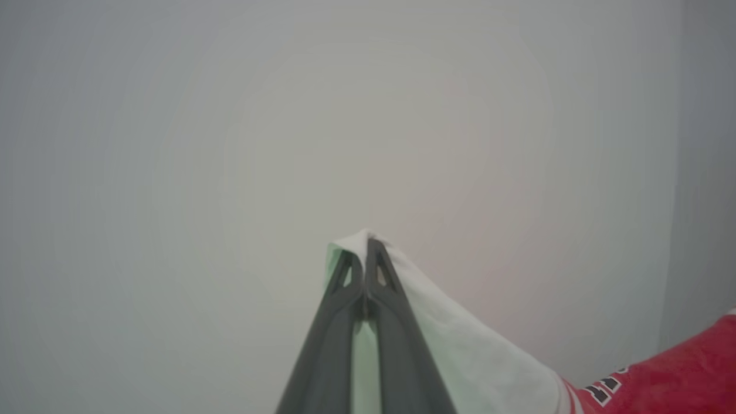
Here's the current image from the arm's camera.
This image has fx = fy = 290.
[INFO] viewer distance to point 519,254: 0.292 m
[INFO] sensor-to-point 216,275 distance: 0.234 m
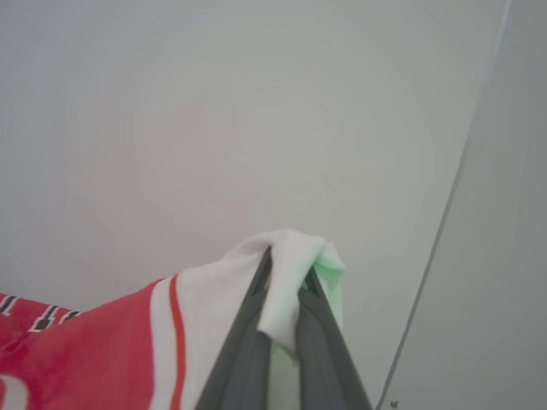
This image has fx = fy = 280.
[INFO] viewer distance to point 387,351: 0.292 m
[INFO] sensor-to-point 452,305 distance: 0.302 m
